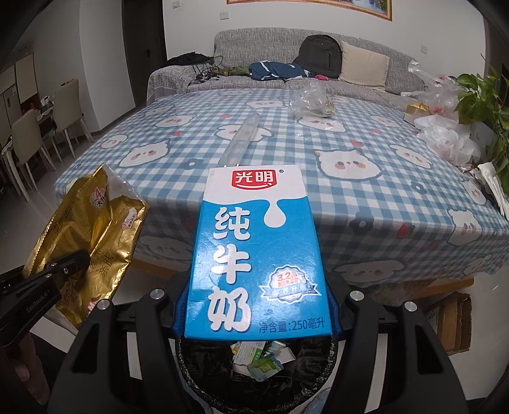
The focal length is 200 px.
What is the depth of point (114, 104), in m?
1.96
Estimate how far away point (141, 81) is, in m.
2.33
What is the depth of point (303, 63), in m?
1.19
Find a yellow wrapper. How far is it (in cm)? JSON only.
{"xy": [99, 217], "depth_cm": 15.4}
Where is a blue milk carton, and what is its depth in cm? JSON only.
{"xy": [257, 285], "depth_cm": 8.2}
